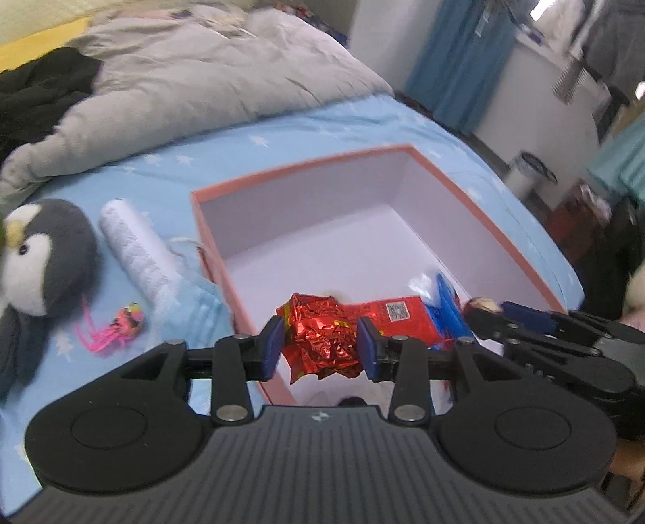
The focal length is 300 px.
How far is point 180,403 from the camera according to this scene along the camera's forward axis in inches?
2.30

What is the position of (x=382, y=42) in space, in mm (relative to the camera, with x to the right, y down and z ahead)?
(394, -1360, 1586)

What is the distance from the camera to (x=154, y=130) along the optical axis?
1.388 feet

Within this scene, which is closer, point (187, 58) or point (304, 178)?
point (304, 178)

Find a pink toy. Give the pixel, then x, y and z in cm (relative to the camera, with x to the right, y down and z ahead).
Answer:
[117, 327], at (-21.8, 7.9, 26.3)

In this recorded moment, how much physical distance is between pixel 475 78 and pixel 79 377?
2.346 m

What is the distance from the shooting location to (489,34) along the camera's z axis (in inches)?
52.93

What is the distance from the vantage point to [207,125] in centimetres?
48.1

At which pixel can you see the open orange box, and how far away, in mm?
[306, 165], 334 mm

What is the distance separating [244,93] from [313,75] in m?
0.242

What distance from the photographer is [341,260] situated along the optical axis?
40.4 cm

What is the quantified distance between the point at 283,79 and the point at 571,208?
1.452m

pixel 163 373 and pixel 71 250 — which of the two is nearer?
pixel 163 373

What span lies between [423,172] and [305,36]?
0.767 meters

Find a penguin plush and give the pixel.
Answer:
(44,250)

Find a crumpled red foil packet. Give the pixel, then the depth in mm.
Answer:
[395,319], 186 mm

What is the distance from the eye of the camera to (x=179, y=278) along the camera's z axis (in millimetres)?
274

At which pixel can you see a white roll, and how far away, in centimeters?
[137, 250], 29.1 centimeters

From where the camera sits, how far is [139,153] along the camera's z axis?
443mm

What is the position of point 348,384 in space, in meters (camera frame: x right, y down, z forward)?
(0.028, 0.136, 0.293)

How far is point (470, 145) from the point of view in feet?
6.408
